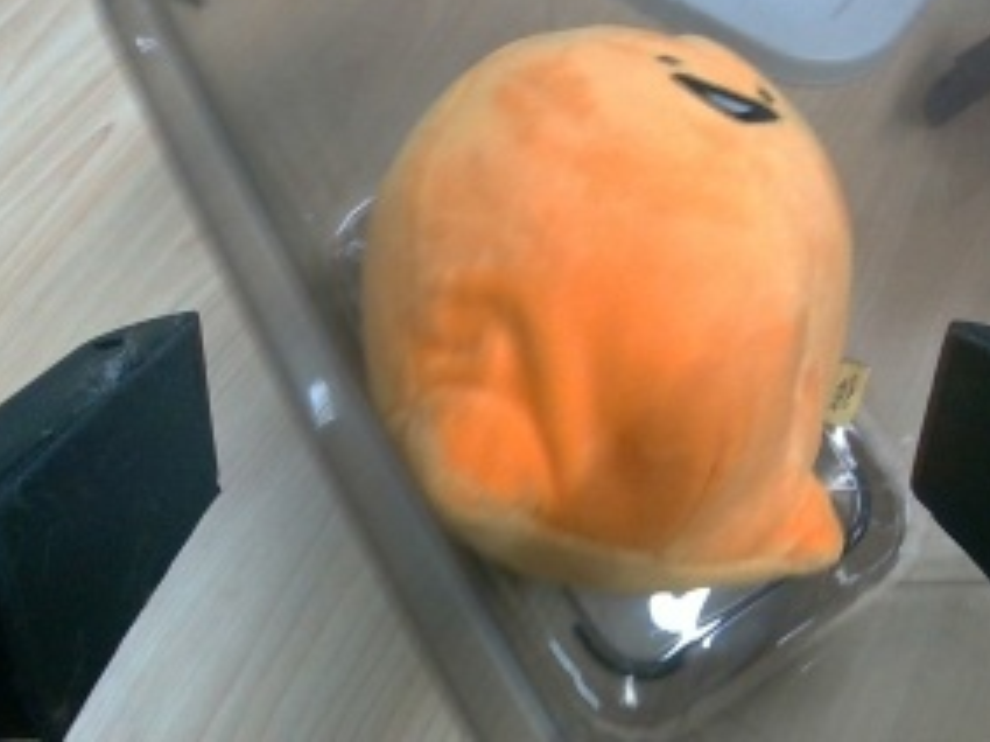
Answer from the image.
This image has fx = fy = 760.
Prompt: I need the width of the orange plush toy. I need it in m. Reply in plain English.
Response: 0.111 meters or so.

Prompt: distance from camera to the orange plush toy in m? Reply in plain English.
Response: Depth: 0.147 meters.

